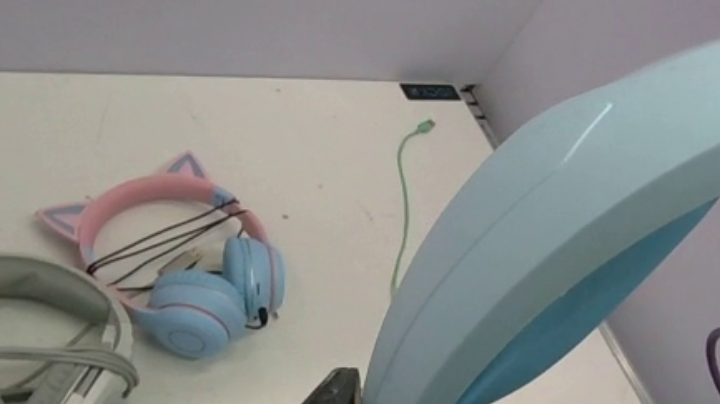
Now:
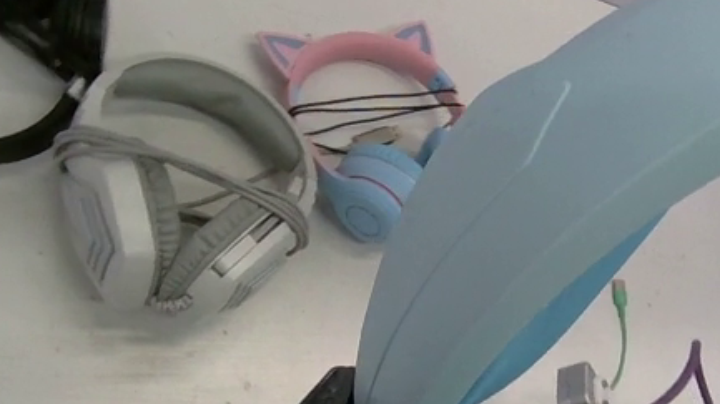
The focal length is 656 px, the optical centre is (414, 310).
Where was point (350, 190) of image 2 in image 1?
[165, 319]
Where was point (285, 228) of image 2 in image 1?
[107, 375]
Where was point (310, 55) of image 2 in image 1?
[93, 214]
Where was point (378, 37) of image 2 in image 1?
[151, 178]
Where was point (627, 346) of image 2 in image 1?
hidden
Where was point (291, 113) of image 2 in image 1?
[89, 271]
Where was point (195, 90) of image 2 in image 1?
out of view
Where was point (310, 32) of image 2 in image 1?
[87, 194]
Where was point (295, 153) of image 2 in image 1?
[104, 305]
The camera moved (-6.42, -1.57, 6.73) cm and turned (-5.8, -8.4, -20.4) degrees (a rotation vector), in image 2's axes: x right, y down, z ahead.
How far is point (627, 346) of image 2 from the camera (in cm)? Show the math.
In image 1: hidden, so can't triangulate
Depth ~ 70.6 cm
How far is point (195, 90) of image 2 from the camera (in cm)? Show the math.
In image 1: out of view, so can't triangulate
Depth ~ 50.6 cm
